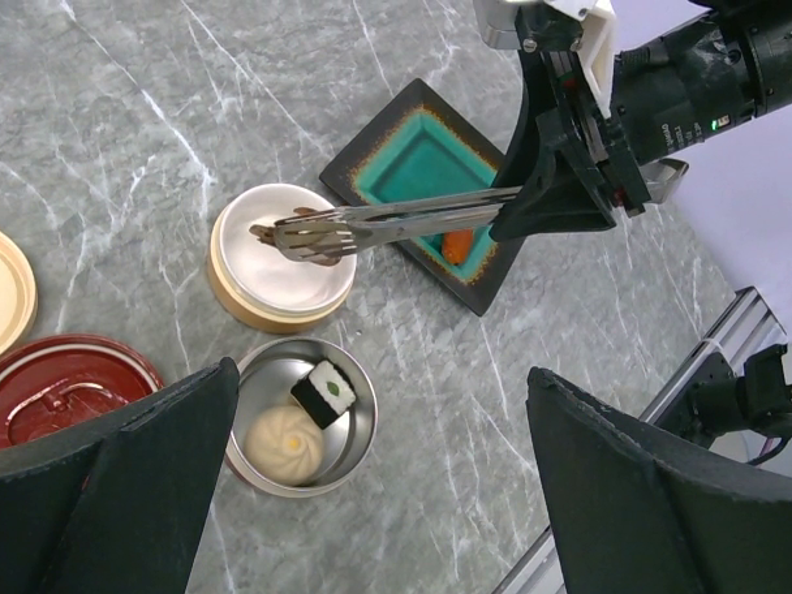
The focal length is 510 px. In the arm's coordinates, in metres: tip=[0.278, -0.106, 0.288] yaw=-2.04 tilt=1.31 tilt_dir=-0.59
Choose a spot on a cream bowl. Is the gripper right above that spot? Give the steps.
Cream bowl: pixel (246, 280)
Going straight down, the gripper lands at: (245, 461)
Offset right in the picture ≈ -0.014 m
Offset up in the picture ≈ 0.140 m
Picture right, in the arm's axes = (cos(yaw), sin(yaw)) = (cos(-2.04), sin(-2.04)) = (-0.452, -0.892)
Picture up, in the arm's axes = (-sin(yaw), cos(yaw)) = (0.892, -0.452)
Move = offset right * picture right + offset up * picture up = -0.014 * (-0.452, -0.892) + 0.140 * (0.892, -0.452) = (0.131, -0.051) m
Goal = tip + move = (0.278, -0.106) + (0.131, -0.051) = (0.409, -0.157) m
Length of the move = sqrt(0.131^2 + (-0.051)^2) = 0.141 m
Lined up (within 0.02 m)? 0.141 >= 0.02, so no
